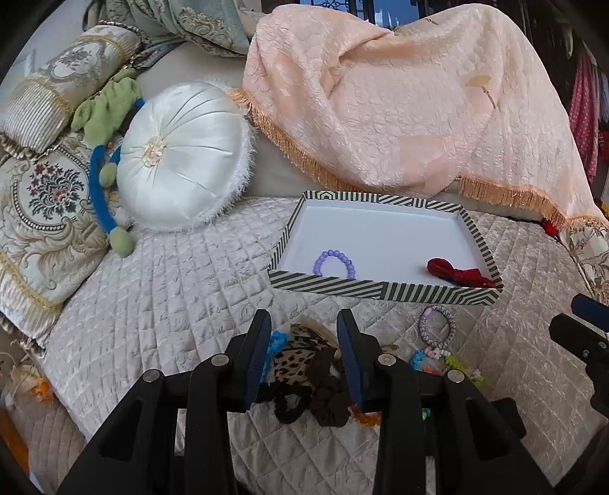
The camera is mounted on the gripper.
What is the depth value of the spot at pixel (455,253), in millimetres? It's 340 millimetres away.
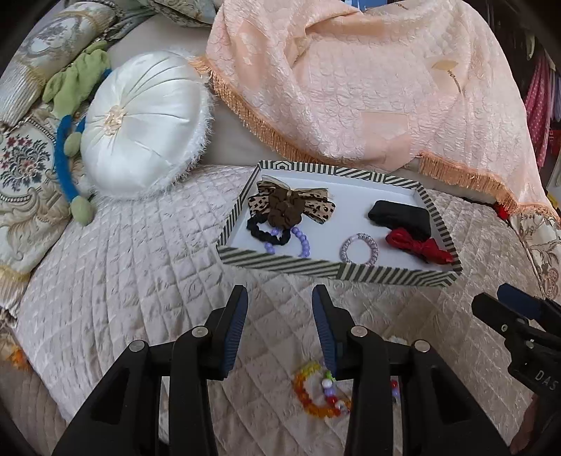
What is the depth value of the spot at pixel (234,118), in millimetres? It's 443 millimetres away.
